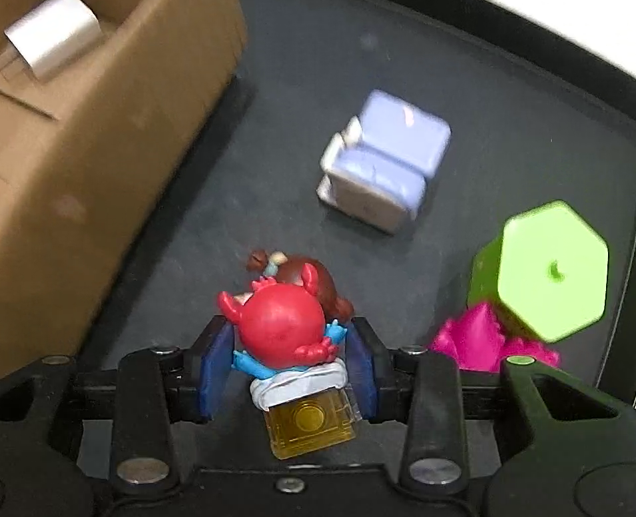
Input: Report the point-to-point distance between the surface at 492,194 and the surface at 176,46.
Output: about 165 mm
Input: Report the point-to-point distance between the surface at 480,236 and the surface at 410,102.
Output: about 78 mm
Input: Report the point-to-point distance between the surface at 401,88 and the surface at 538,384.
Output: about 198 mm
Input: what is the distance from camera to the surface at 410,102 minus the distance to the surface at 538,384
Output: about 160 mm
Input: Which one is less deep in the scene, the surface at 176,46 or the surface at 480,236?
Output: the surface at 176,46
Input: Quick sanity check: the surface at 457,214 more than 100 mm out from the camera? True or false?
Output: true
Input: how far away is the surface at 401,88 from the camera in this shot
Output: about 250 mm
